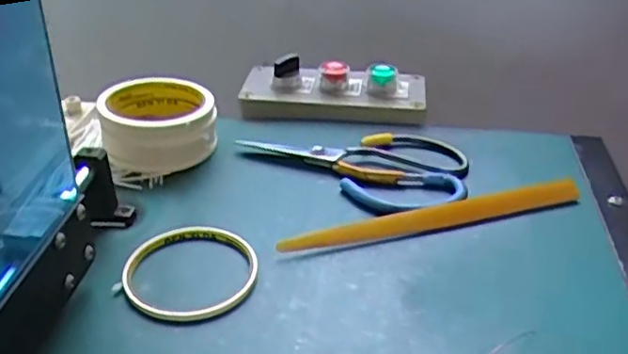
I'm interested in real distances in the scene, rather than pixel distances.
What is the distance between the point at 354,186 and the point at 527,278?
144 mm

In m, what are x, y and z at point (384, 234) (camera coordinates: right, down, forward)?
(0.049, 0.040, 0.449)

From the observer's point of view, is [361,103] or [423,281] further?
[361,103]

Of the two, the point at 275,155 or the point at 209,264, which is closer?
the point at 209,264

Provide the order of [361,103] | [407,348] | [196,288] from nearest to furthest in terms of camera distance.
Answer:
[407,348]
[196,288]
[361,103]

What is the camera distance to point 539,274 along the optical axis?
16.62 inches

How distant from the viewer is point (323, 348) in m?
0.37

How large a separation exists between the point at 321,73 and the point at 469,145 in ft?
0.50

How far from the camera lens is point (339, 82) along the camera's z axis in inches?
23.80

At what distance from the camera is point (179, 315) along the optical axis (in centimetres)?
38.3

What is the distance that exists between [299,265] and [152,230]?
11.4 cm

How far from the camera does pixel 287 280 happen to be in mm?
418

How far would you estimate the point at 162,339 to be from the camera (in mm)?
374

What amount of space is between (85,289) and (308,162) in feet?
0.67

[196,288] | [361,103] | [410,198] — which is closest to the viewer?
[196,288]

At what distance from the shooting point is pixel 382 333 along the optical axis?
1.228ft

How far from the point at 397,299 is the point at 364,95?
0.858ft

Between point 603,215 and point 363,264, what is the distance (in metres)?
0.19

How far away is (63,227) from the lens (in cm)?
36.8

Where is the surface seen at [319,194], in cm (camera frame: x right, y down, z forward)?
(0.4, 1.4, 50.7)

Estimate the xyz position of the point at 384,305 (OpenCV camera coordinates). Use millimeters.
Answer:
(43, 78, 393)

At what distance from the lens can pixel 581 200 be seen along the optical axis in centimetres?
48.8

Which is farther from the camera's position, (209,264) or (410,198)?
(410,198)
